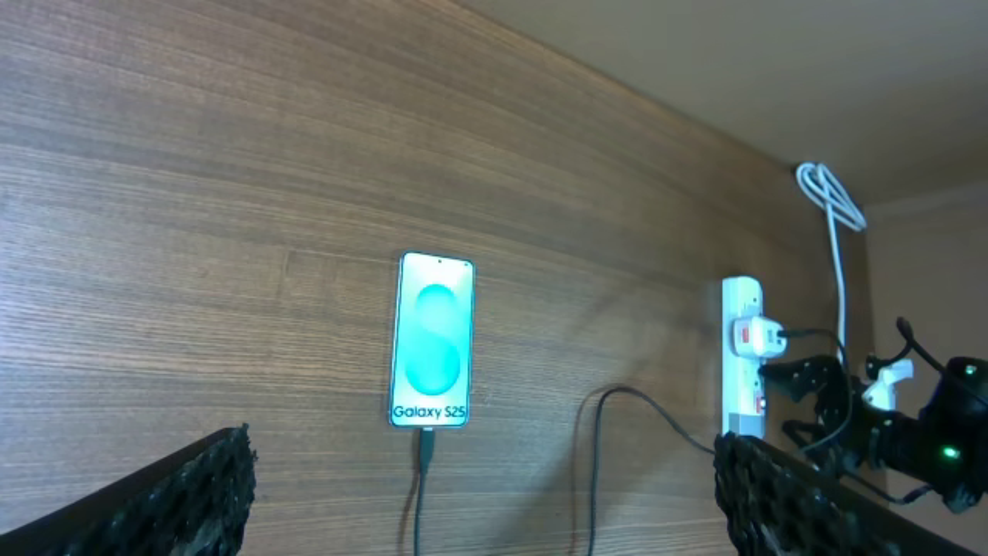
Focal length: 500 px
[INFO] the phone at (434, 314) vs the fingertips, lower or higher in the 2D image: higher
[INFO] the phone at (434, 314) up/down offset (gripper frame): down by 0.146 m
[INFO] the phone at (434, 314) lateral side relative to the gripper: left
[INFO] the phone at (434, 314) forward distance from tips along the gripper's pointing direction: 0.305 m
